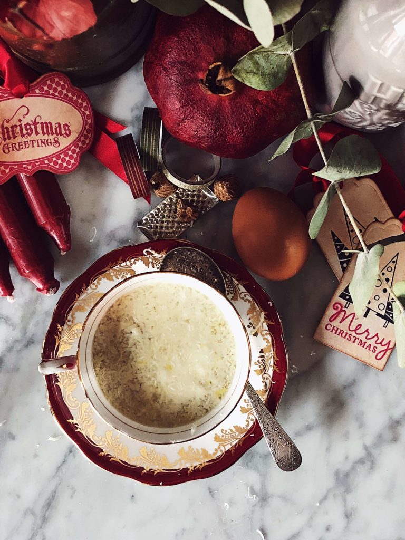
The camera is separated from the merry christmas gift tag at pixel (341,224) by 466 mm.
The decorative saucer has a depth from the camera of 459 mm.
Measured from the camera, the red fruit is 402 mm away.
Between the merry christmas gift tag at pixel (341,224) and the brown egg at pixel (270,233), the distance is 55 mm.
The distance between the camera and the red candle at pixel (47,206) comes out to 451 mm.
